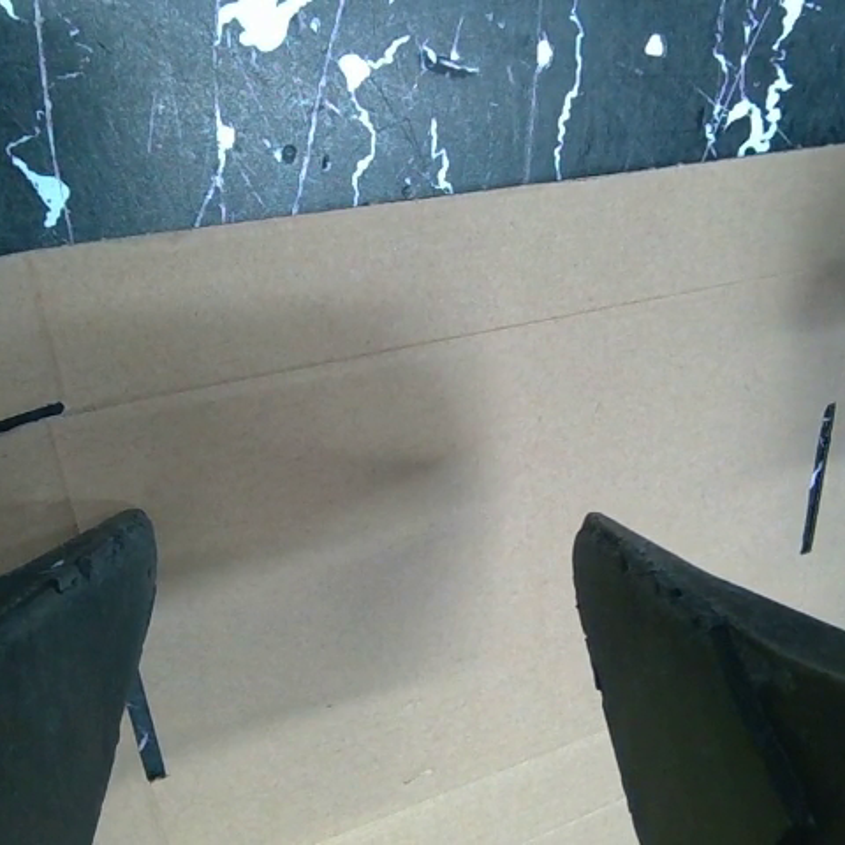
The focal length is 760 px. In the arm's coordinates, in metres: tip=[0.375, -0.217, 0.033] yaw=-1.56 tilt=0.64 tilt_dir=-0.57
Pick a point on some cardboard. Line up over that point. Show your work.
Cardboard: pixel (368, 386)
Going straight down, the gripper lands at: (333, 487)
Error right in the image ≈ 0.008 m
Error up in the image ≈ 0.022 m
Image right, in the arm's axes = (cos(yaw), sin(yaw)) = (cos(-1.56), sin(-1.56)) = (0.011, -1.000)
Image up, in the arm's axes = (-sin(yaw), cos(yaw)) = (1.000, 0.011)
Move = error right × image right + error up × image up = 0.008 × (0.011, -1.000) + 0.022 × (1.000, 0.011) = (0.022, -0.008) m
Target = tip + move = (0.375, -0.217) + (0.022, -0.008) = (0.397, -0.225) m
Length of the move = √(0.022² + (-0.008)²) = 0.023 m
Lined up already (within 0.02 m)? 0.023 ≥ 0.02, so no
